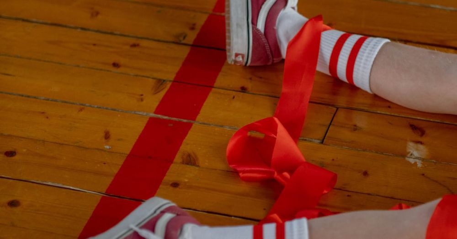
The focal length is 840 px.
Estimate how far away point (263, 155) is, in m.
1.40
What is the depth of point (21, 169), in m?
1.39
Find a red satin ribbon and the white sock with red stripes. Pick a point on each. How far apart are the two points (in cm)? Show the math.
Red satin ribbon: pixel (285, 137), depth ≈ 136.8 cm
White sock with red stripes: pixel (335, 50), depth ≈ 148.0 cm
Difference in the image plane ≈ 17.7 cm
Depth difference = 148.0 - 136.8 = 11.2 cm
Straight-line distance = sqrt(difference in the image plane^2 + depth difference^2) = sqrt(17.7^2 + 11.2^2) = 20.9 cm
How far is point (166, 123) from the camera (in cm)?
146.1
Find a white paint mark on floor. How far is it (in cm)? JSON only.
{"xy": [416, 153], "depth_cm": 139.7}
